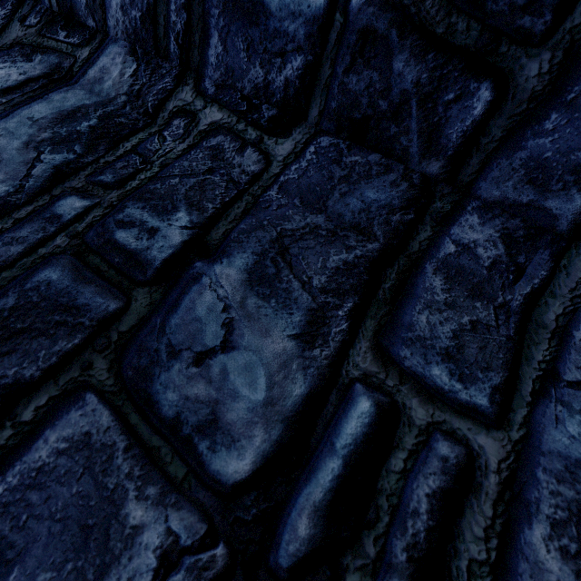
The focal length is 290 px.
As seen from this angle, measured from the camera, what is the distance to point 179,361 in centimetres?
82

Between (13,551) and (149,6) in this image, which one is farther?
(149,6)

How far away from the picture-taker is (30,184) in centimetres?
113

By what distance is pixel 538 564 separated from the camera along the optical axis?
64cm

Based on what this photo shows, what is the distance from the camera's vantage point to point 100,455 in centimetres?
71

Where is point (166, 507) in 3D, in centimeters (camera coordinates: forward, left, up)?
(66, 28, -49)

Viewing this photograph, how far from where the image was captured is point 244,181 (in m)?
1.19

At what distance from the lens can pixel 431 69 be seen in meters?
0.93

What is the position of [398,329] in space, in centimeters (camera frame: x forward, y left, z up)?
(90, -34, -12)

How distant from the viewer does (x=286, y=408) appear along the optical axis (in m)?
0.77

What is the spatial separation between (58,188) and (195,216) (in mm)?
559

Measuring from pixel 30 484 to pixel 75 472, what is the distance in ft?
0.32

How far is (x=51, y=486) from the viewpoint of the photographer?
67 centimetres

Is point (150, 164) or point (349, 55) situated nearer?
point (349, 55)

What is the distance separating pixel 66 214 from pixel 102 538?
1.01m

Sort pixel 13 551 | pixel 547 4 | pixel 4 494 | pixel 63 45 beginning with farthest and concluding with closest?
pixel 63 45
pixel 547 4
pixel 4 494
pixel 13 551

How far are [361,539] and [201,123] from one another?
156 cm

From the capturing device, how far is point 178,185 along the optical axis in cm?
116

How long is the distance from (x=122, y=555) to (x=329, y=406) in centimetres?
55

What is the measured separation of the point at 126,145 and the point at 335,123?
2.95 feet

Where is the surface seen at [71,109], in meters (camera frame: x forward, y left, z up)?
(1.37, 1.04, 0.86)

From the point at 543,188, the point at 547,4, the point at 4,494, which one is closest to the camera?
the point at 4,494

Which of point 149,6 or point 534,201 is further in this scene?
point 149,6
